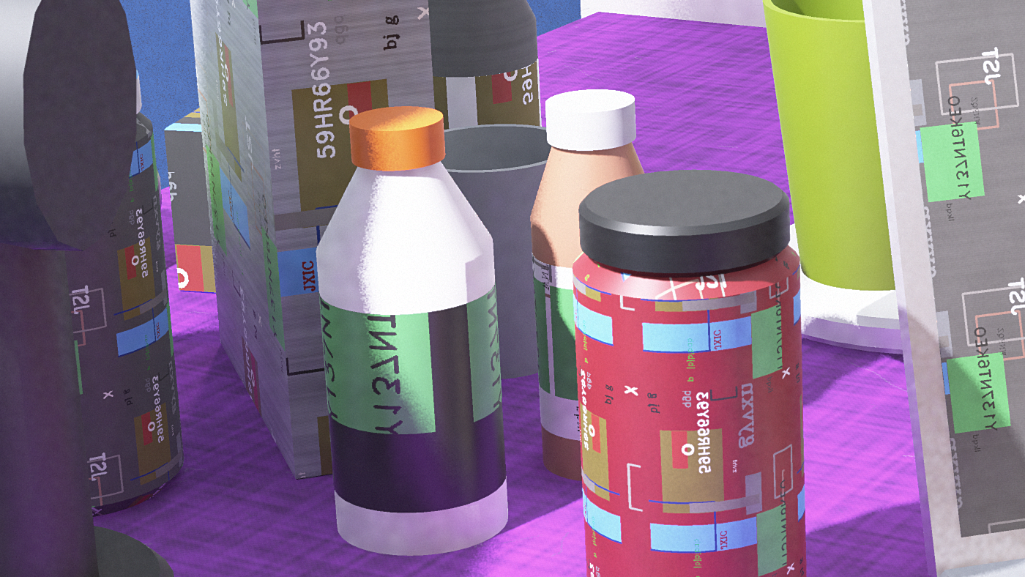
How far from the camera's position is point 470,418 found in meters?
0.923

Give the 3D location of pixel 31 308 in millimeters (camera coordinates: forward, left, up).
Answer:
(791, 133, -6)

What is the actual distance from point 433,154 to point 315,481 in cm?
14.7

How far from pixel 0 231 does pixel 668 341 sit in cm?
18.7

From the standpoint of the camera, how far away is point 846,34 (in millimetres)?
986

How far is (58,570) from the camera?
0.815 metres

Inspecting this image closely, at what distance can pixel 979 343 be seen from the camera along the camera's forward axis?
0.871 metres

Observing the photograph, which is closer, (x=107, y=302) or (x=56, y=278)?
(x=56, y=278)

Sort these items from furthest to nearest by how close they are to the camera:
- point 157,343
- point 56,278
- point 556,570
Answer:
point 157,343 > point 556,570 > point 56,278

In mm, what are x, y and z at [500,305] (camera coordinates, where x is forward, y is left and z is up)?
(1070, 5, -6)

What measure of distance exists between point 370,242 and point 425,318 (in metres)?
0.030

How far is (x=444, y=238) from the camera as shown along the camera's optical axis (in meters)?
0.906

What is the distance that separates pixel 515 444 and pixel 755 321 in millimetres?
225

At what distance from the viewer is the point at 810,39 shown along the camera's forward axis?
3.263ft

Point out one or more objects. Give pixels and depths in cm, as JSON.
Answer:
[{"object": "bottle", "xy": [411, 347], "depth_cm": 90.8}]

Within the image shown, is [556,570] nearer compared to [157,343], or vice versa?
[556,570]

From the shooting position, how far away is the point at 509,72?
1.144 meters

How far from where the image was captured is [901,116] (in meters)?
0.867
